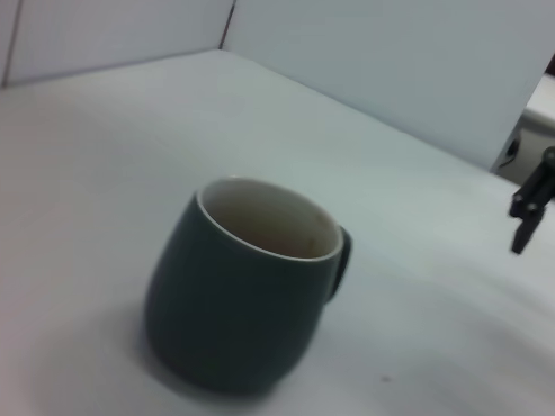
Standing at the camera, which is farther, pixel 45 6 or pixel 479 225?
pixel 479 225

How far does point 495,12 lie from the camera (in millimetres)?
772

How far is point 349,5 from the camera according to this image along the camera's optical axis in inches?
32.46

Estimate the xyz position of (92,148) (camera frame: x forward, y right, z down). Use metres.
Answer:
(0.531, -0.142, -0.046)

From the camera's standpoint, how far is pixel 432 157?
815mm

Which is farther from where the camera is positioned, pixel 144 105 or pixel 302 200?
pixel 144 105

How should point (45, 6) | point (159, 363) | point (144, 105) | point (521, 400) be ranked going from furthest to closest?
1. point (144, 105)
2. point (45, 6)
3. point (521, 400)
4. point (159, 363)

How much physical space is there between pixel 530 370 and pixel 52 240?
32.4 cm

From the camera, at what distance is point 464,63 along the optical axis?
2.633 ft

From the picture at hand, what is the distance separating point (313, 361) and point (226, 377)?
3.05 inches

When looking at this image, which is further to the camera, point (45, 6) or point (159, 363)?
point (45, 6)

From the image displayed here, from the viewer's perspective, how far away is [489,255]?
0.62 m

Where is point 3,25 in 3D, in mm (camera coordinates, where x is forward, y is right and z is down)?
(540, -214, -144)

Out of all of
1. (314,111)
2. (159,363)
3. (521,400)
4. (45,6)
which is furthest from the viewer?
(314,111)

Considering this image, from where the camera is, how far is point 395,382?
0.41 metres

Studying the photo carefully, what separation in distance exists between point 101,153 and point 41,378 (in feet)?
0.81

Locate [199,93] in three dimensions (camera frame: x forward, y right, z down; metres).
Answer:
(0.726, -0.083, -0.122)

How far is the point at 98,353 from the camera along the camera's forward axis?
340 mm

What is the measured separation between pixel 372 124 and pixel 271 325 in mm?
565

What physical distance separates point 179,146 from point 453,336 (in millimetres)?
274

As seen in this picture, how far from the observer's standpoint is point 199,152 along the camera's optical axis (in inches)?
23.40

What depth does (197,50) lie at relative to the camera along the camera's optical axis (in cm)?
84.4

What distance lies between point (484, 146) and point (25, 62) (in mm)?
527
